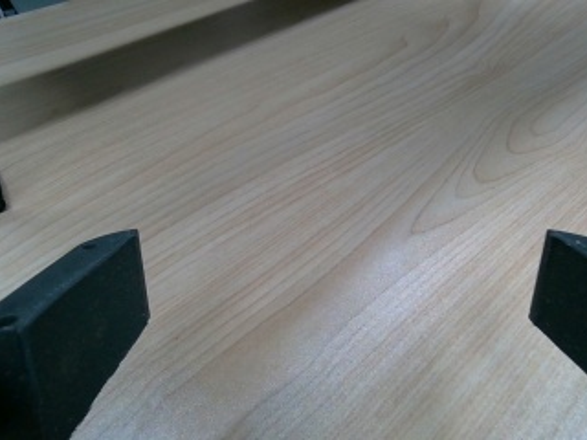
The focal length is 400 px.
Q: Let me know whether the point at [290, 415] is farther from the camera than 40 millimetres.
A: Yes
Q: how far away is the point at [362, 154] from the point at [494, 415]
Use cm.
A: It's about 8.8 centimetres.
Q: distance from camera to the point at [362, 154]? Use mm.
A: The camera is 139 millimetres from the point at [362, 154].
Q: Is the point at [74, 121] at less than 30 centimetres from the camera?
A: Yes
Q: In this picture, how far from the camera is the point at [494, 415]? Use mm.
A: Approximately 79 millimetres.
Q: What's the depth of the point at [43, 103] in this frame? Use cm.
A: Roughly 17.4 centimetres from the viewpoint.
